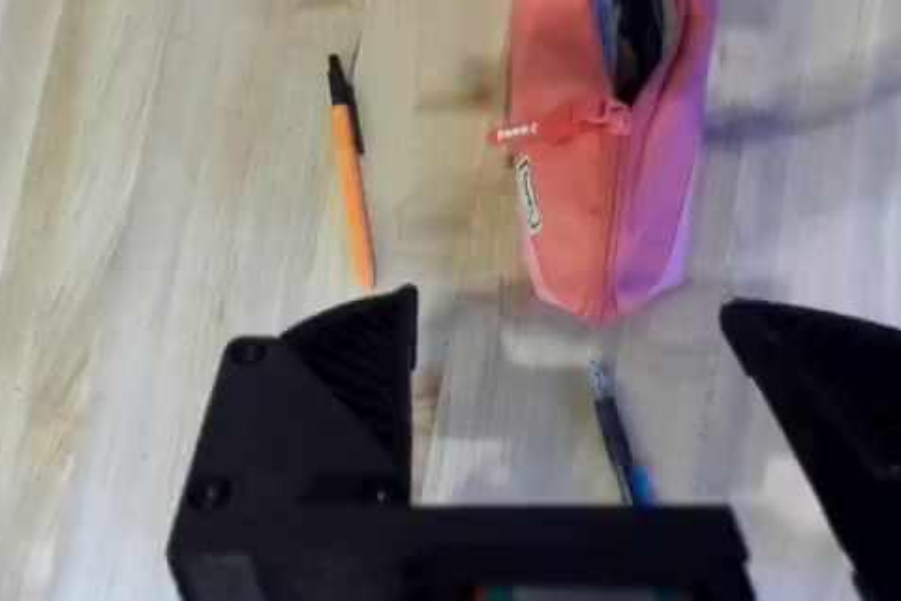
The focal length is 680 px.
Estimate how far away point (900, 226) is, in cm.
33.7
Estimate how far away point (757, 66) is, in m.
0.363
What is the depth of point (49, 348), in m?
0.455
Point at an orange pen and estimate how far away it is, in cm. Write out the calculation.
Pixel: (351, 169)
Endpoints: (340, 58), (362, 286)
Size in pixels = sqrt((362 - 340)^2 + (286 - 58)^2) = 229 px
True size ≈ 14.4 cm
Distance from the camera = focal length * true size / size in pixels = 680 * 14.4 / 229 = 42.8 cm
